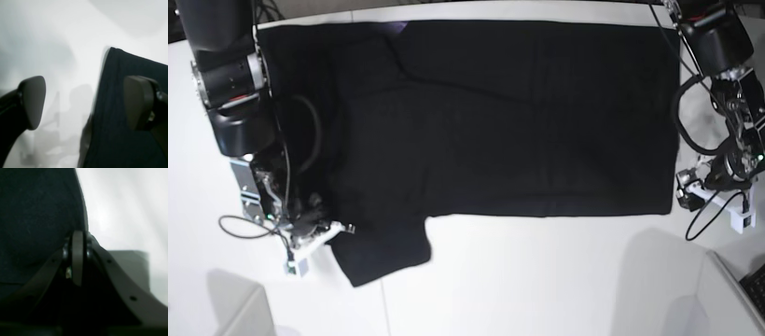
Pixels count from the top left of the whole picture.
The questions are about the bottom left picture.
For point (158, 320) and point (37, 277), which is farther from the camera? point (37, 277)
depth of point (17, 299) approx. 5.5 cm
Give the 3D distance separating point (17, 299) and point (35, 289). approx. 0.9 cm
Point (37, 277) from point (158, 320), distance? approx. 5.9 cm
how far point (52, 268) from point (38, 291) approx. 2.1 cm
